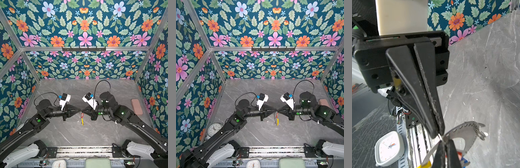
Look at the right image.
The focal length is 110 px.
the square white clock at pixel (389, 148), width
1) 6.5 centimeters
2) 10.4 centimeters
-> 2
